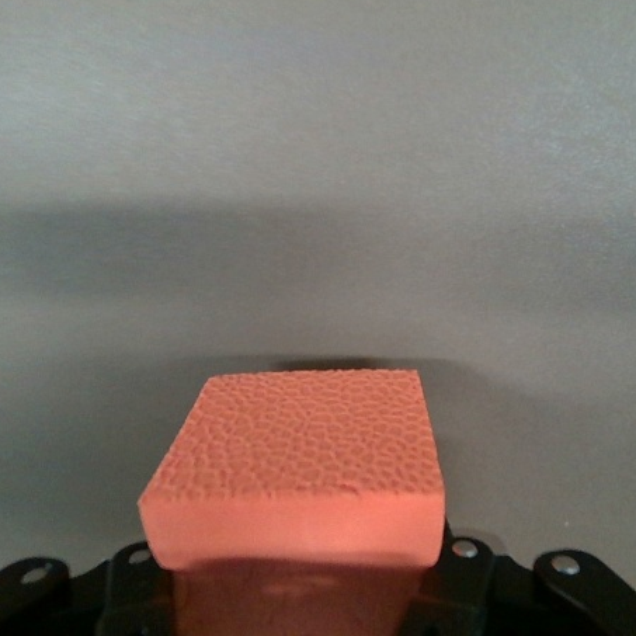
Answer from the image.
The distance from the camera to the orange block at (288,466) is 11.7 cm.
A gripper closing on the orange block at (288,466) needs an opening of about 6.0 cm.
